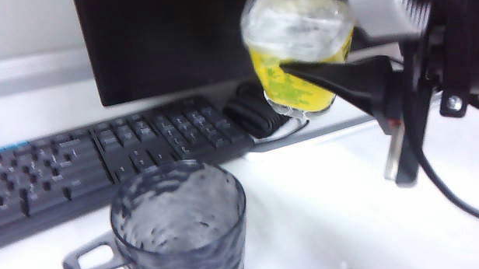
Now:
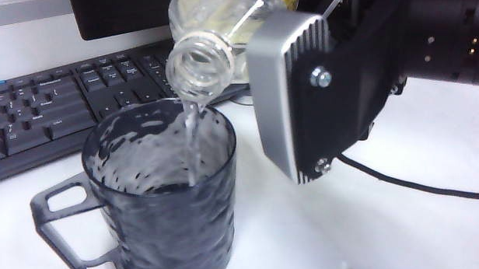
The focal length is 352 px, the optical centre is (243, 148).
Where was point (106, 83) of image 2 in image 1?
[122, 143]
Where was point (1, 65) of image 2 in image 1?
[24, 128]
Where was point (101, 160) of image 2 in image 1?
[123, 218]
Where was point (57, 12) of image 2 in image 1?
[78, 79]
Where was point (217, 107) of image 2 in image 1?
[223, 161]
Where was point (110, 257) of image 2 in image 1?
out of view
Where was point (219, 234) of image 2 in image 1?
out of view
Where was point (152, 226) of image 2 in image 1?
out of view
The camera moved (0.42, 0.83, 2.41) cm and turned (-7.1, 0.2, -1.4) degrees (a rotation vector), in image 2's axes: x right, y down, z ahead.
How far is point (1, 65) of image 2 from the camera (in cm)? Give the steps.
Same point in image 1: (24, 128)
Lens distortion: small
Corrected for the turn = (24, 128) rotated by (7.1, -0.2, 1.4) degrees = (20, 78)
Parallax in x = 20 - 1 = 19 px
Pixels from centre = 20 - 243 = -223 px
Depth = (focal length * move right - pixels from centre * move ahead) / parallax = (352 * 0.42 - (-223) * 2.41) / 19 = (147.84 - (-537.43)) / 19 = 685.27 / 19 = 36.1 cm
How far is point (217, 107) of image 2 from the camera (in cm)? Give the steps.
Same point in image 1: (223, 161)
Lens distortion: small
Corrected for the turn = (223, 161) rotated by (7.1, -0.2, 1.4) degrees = (222, 117)
Parallax in y = 117 - 107 = 10 px
Pixels from centre = 117 - 148 = -31 px
Depth = (focal length * move down - pixels from centre * move ahead) / parallax = (352 * 0.83 - (-31) * 2.41) / 10 = (292.16 - (-74.71)) / 10 = 366.87 / 10 = 36.7 cm
